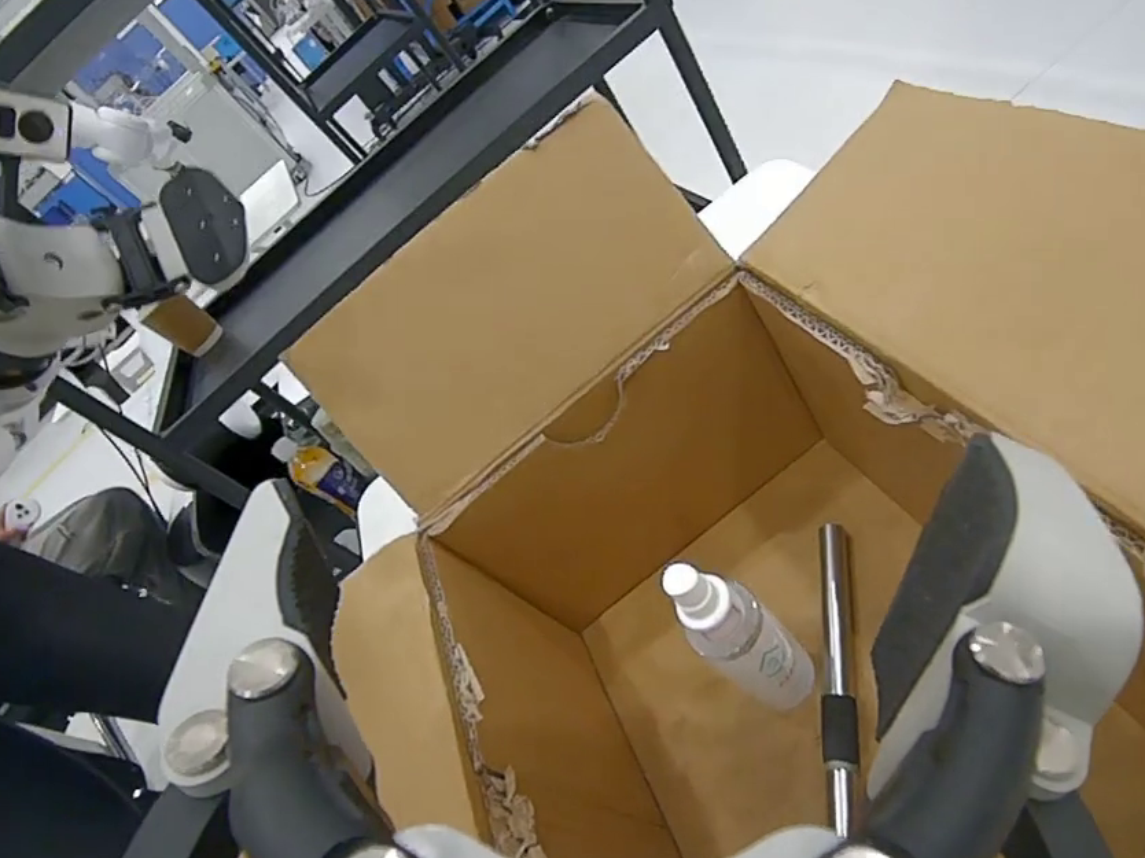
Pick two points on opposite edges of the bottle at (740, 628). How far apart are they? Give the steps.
Real size ≈ 3.6 cm
Opposite edges: (708, 662), (763, 606)
Size in pixels = √((763 - 708)² + (662 - 606)²) = 78 px
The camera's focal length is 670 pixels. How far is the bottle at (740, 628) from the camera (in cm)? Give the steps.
Depth = focal length × real size / size in pixels = 670 × 3.6 / 78 = 30.9 cm
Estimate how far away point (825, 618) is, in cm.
37.2
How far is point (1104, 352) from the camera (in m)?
0.213
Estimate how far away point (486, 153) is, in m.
0.729
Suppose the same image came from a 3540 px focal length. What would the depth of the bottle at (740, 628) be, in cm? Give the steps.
Depth = focal length × real size / size in pixels = 3540 × 3.6 / 78 = 163.4 cm
